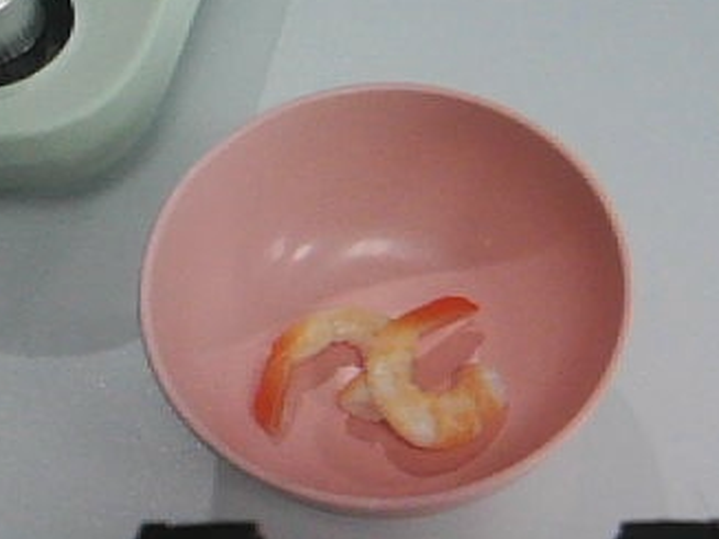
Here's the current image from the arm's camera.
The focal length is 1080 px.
[request] Please report the distance between the lens and the point at (93, 368). [cm]
[reply] 35.2 cm
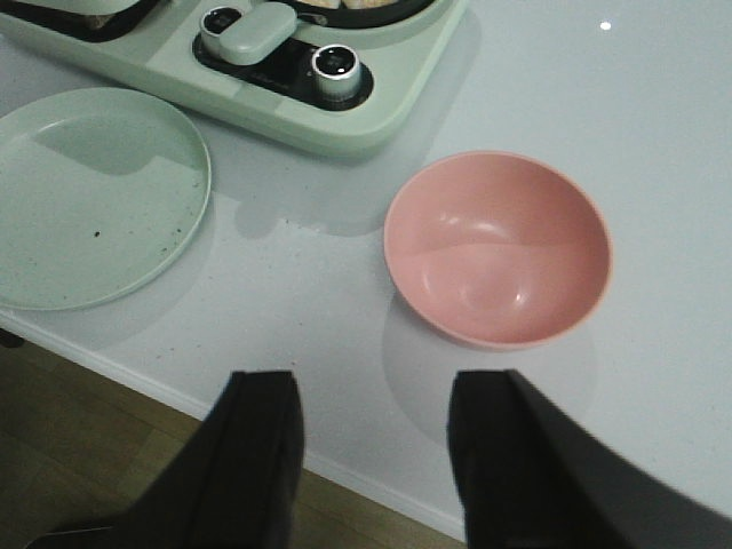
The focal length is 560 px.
[request] Please report the distance between the lens and the point at (663, 392). [cm]
[reply] 34.9 cm
